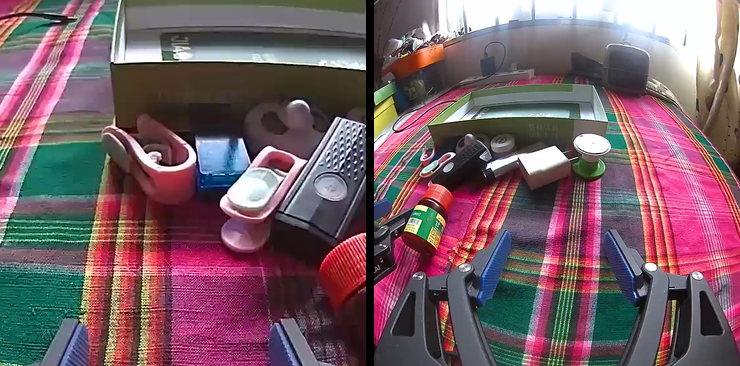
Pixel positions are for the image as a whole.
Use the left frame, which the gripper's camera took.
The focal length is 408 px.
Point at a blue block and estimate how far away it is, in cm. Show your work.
Position in the image: (221, 165)
Edge pixels: (197, 164), (249, 161)
Size in the image = √((249 − 197)² + (164 − 161)²) = 52 px
Real size ≈ 2.1 cm
Distance = focal length × real size / size in the image = 408 × 2.1 / 52 = 16.5 cm
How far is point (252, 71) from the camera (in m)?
0.177
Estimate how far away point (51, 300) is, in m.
0.136
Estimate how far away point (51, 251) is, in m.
0.150
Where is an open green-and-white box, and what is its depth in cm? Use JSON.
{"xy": [284, 83], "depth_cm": 18.2}
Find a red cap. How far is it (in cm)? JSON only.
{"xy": [359, 267], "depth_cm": 11.4}
